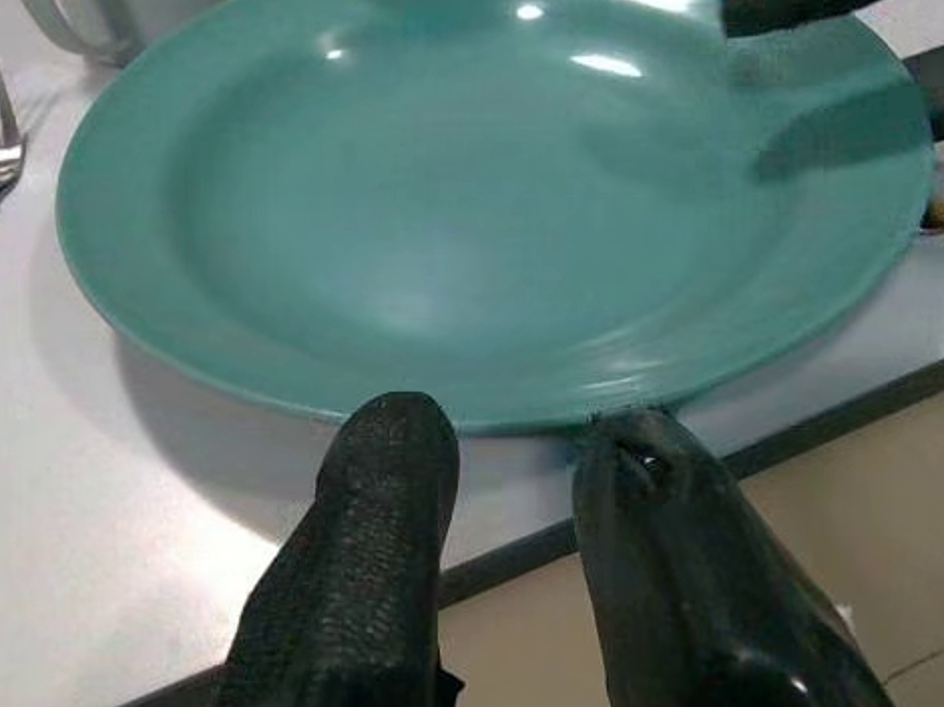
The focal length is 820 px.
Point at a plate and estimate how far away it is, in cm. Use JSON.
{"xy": [485, 173], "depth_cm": 23.6}
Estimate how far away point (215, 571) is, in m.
0.17
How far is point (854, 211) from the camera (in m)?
0.18
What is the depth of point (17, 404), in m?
0.20
